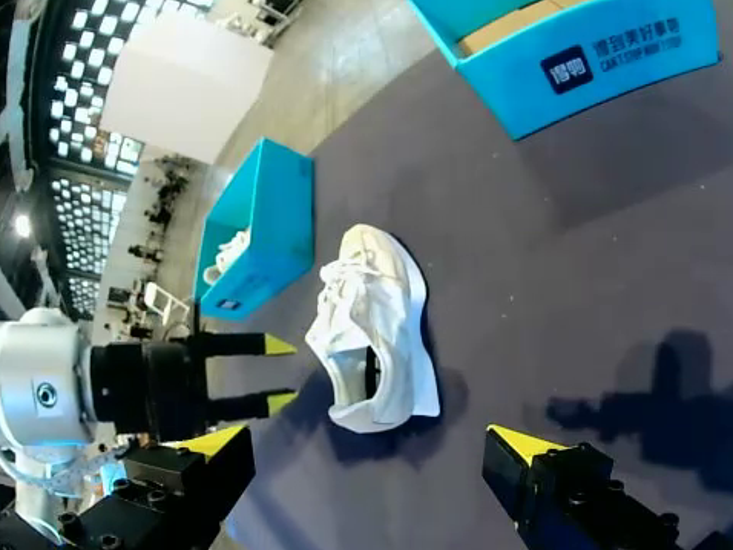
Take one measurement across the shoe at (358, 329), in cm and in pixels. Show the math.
True span: about 14.0 cm
Edge pixels: (305, 335), (421, 322)
Span in the image = sqrt((421 - 305)^2 + (335 - 322)^2) = 117 px
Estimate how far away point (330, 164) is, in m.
0.641
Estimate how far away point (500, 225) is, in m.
0.344
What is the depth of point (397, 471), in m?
0.386
